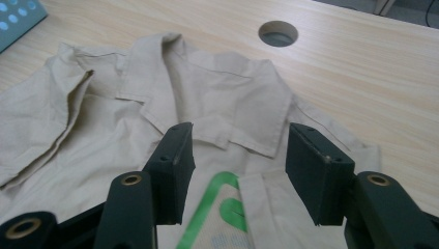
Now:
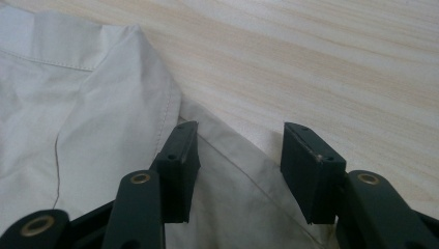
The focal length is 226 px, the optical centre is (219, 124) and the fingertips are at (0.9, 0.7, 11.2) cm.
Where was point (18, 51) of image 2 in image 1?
[208, 67]
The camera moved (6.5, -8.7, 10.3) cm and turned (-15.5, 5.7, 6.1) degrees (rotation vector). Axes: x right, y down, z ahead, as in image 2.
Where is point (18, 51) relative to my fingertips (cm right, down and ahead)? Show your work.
Same point in image 1: (208, 67)
Lens distortion: small
Without the rotation = (208, 67) rotated by (15.5, -5.7, -6.1) degrees = (172, -3)
Shift in x = 172 - 18 = 154 px
Pixels from centre = 172 - 219 = -47 px
Depth = (focal length · move right - pixels from centre · move ahead) / shift = (226 · 6.5 - (-47) · 10.3) / 154 = (1469 - (-484.1)) / 154 = 1953.1 / 154 = 12.7 cm
Right of the camera = (x - centre x) · depth / focal length = (18 - 219) · 12.7 / 226 = -11.3 cm
Down from the camera = (y - centre y) · depth / focal length = (51 - 124) · 12.7 / 226 = -4.1 cm
From the fingertips = (right, down, depth) - fingertips = (-11.3, -4.1, 12.7) - (0.9, 0.7, 11.2) = (-12.2, -4.8, 1.5) cm
Is that point where the fingertips would close? no
